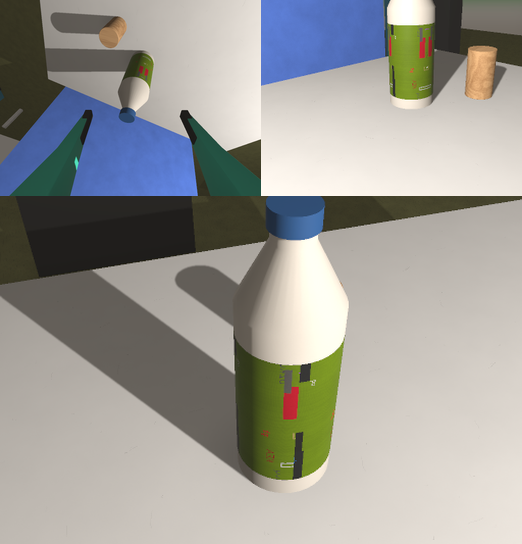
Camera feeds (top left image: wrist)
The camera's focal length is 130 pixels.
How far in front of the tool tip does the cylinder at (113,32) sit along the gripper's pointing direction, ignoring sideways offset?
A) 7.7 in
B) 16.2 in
A
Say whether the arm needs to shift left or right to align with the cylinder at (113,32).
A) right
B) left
B
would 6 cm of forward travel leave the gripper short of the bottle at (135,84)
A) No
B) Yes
B
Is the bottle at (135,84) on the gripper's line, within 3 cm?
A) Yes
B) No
B
